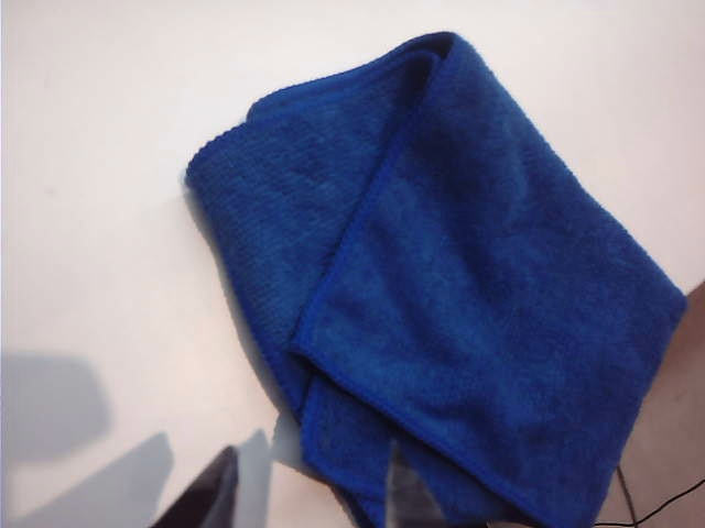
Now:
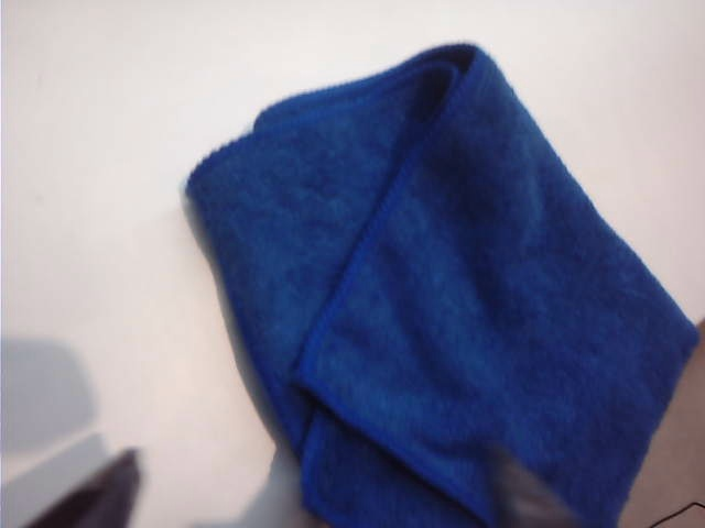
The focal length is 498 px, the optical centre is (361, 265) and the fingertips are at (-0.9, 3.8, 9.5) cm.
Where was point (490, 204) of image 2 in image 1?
[475, 182]
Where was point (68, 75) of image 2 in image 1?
[71, 76]
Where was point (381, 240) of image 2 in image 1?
[371, 219]
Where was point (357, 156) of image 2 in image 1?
[346, 142]
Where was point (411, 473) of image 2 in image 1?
[405, 432]
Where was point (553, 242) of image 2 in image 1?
[539, 217]
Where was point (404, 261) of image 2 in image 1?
[394, 238]
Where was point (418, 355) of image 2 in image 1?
[409, 325]
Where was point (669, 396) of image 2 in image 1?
[658, 360]
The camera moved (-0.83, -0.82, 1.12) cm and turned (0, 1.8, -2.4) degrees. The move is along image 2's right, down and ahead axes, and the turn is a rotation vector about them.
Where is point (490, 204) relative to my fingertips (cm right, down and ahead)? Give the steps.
Match in image 1: (475, 182)
Lens distortion: small
With the camera's turn undone = (475, 182) rotated by (0, -1.8, 2.4) degrees = (462, 187)
Shift in x = 462 - 490 = -28 px
Pixels from centre = 462 - 361 = 101 px
Depth = (focal length × move right - pixels from centre × move ahead) / shift = (498 × (-0.83) - 101 × 1.12) / (-28) = (-413.34 - 113.12) / (-28) = -526.46 / (-28) = 18.8 cm
Right of the camera = (x - centre x) × depth / focal length = (490 - 361) × 18.8 / 498 = 4.9 cm
Down from the camera = (y - centre y) × depth / focal length = (204 - 265) × 18.8 / 498 = -2.3 cm
From the fingertips = (right, down, depth) - fingertips = (4.9, -2.3, 18.8) - (-0.9, 3.8, 9.5) = (5.8, -6.1, 9.3) cm
Is that point where the fingertips would close? no
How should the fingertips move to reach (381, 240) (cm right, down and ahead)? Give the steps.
Match in image 1: (371, 219)
Lens distortion: small
With the camera's turn undone = (371, 219) rotated by (0, -1.8, 2.4) degrees = (357, 219)
Shift in x = 357 - 381 = -24 px
Pixels from centre = 357 - 361 = -4 px
Depth = (focal length × move right - pixels from centre × move ahead) / shift = (498 × (-0.83) - (-4) × 1.12) / (-24) = (-413.34 - (-4.48)) / (-24) = -408.86 / (-24) = 17.0 cm
Right of the camera = (x - centre x) × depth / focal length = (381 - 361) × 17.0 / 498 = 0.7 cm
Down from the camera = (y - centre y) × depth / focal length = (240 - 265) × 17.0 / 498 = -0.9 cm
From the fingertips = (right, down, depth) - fingertips = (0.7, -0.9, 17.0) - (-0.9, 3.8, 9.5) = (1.6, -4.7, 7.5) cm
Is that point where the fingertips would close? no
